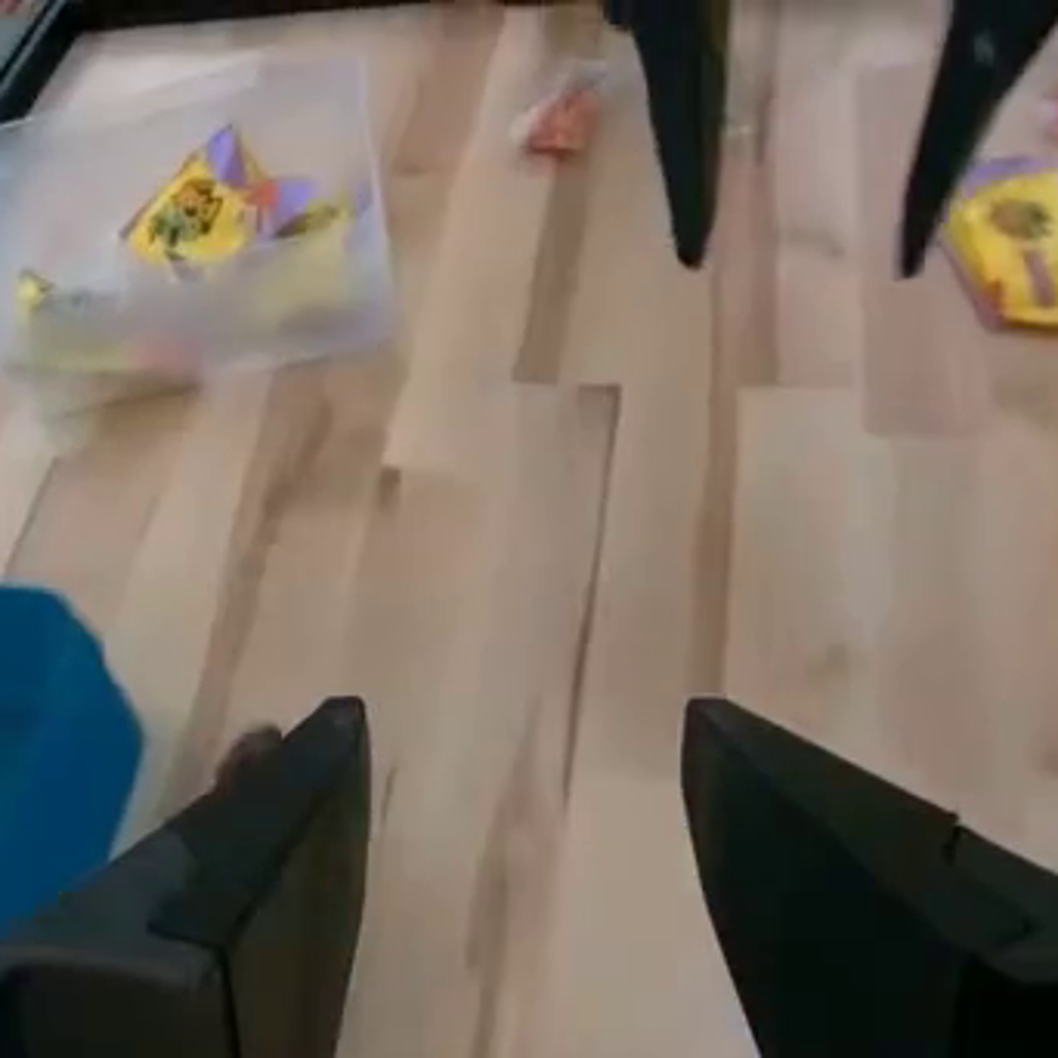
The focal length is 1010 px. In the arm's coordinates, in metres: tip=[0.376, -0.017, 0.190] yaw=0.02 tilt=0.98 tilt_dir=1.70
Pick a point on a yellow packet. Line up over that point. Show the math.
Yellow packet: pixel (1044, 267)
Spot straight below the gripper: (597, 1056)
Offset right in the image ~ 0.187 m
Offset up in the image ~ 0.252 m
Image right, in the arm's axes = (cos(yaw), sin(yaw)) = (cos(0.02), sin(0.02)) = (1.000, 0.020)
Image up, in the arm's axes = (-sin(yaw), cos(yaw)) = (-0.020, 1.000)
Move = offset right * image right + offset up * image up = 0.187 * (1.000, 0.020) + 0.252 * (-0.020, 1.000) = (0.182, 0.256) m
New position = tip + move = (0.376, -0.017) + (0.182, 0.256) = (0.558, 0.239) m
Distance to move = sqrt(0.182**2 + 0.256**2) = 0.314 m
Already lined up (within 0.02 m)? 0.314 >= 0.02, so no
